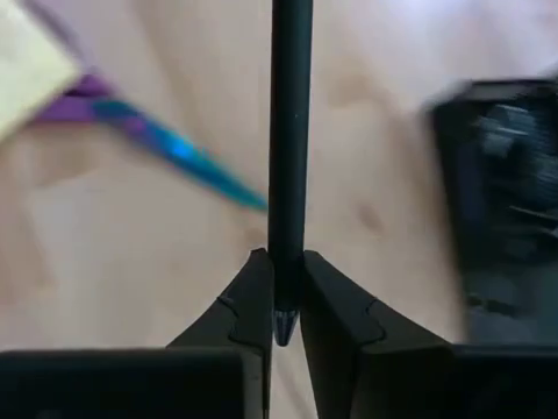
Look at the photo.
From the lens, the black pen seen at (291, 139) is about 9.8 cm away.
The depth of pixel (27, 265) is 18.6 cm.
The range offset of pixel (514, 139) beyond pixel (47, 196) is 3.1 cm.
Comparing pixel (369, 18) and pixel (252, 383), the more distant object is pixel (369, 18).
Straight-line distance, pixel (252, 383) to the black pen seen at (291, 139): 7.2 cm.
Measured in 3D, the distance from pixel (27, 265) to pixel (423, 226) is 22.3 cm.
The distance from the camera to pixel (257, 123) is 22.2 cm.
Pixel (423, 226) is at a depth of 23.5 cm.
